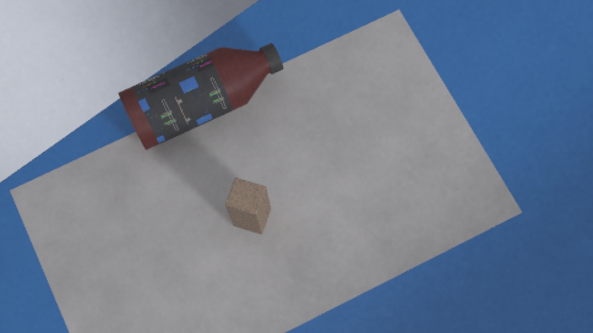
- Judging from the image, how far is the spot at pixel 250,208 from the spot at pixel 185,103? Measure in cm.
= 13
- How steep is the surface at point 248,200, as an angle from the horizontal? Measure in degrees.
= 0
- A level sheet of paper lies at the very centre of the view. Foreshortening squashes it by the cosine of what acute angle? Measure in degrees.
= 20
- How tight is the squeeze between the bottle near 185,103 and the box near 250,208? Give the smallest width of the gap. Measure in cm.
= 8
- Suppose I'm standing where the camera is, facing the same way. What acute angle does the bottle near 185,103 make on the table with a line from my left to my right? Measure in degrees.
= 26
